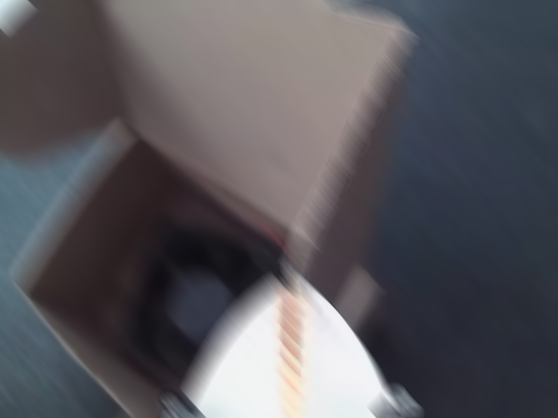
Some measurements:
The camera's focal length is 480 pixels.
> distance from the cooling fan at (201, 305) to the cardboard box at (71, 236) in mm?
96
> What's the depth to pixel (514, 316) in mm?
281
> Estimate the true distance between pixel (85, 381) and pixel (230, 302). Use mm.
136
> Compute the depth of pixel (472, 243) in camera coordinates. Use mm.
306
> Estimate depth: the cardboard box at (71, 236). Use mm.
275
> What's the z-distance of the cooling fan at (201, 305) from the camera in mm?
299
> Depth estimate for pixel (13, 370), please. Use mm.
322
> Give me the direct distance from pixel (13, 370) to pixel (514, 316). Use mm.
390
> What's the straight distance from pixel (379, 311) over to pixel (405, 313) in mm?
17
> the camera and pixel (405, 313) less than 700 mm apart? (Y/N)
Y.
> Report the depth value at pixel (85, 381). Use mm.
311
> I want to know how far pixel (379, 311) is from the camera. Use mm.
299
